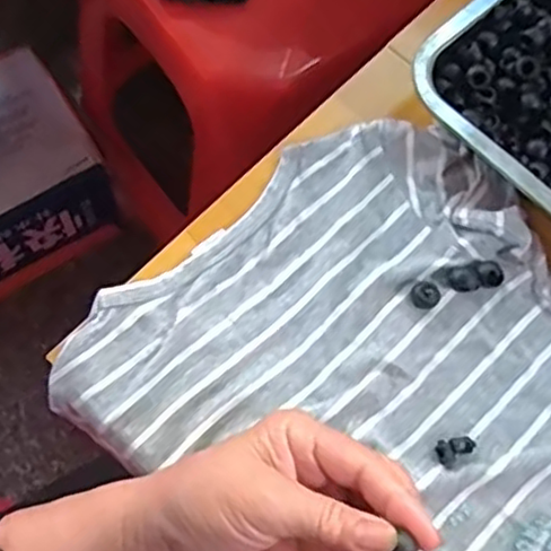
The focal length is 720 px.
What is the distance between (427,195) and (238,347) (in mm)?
148

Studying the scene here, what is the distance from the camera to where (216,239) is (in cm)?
43.0

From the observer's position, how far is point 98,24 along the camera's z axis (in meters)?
0.715

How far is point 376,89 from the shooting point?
48.5cm

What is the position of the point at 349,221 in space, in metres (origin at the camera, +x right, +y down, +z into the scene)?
(0.042, -0.032, 0.439)

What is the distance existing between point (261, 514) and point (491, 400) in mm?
159

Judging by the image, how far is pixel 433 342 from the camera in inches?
16.70

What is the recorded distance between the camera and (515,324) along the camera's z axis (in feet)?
1.419

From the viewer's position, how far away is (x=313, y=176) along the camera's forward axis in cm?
44.9

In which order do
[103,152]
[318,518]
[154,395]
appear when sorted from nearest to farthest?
[318,518]
[154,395]
[103,152]

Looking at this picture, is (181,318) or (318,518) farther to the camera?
(181,318)

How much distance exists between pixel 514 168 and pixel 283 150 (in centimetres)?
13.2

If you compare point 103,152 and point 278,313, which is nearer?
point 278,313

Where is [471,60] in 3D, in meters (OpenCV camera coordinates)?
(0.115, -0.130, 0.451)

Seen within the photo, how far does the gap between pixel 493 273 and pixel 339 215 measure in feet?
0.301

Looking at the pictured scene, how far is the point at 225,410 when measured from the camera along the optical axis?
400mm

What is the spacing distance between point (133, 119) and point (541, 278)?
73.5cm

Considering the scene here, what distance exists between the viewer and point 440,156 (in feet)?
1.474

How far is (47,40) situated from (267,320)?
776 mm

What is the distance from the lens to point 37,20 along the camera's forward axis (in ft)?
3.238

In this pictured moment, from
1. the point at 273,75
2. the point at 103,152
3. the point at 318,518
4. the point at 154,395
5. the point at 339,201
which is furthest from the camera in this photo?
the point at 103,152

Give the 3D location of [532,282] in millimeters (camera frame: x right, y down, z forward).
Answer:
(143, 3, 437)

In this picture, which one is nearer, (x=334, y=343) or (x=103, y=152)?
(x=334, y=343)
